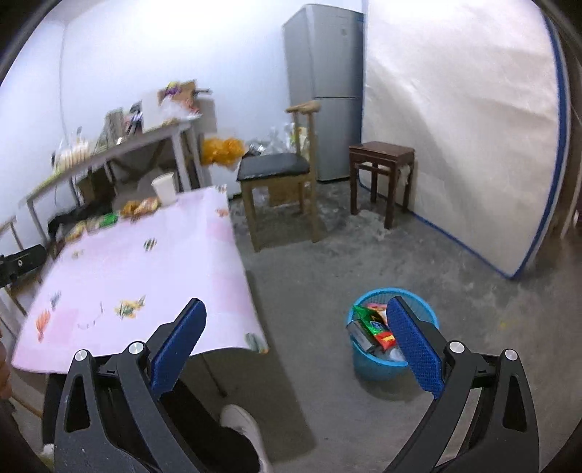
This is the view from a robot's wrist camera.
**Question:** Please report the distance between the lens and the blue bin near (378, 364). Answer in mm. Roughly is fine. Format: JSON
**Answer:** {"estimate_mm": 425}

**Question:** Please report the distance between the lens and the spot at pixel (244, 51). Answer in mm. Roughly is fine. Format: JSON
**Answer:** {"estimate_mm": 1530}

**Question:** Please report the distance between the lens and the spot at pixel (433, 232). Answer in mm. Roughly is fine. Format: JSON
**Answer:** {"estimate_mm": 1185}

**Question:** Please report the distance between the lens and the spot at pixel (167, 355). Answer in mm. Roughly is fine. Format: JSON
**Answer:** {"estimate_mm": 66}

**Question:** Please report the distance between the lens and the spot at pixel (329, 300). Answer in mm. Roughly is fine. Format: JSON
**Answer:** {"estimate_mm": 867}

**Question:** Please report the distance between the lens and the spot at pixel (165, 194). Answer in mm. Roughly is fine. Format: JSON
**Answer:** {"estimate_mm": 587}

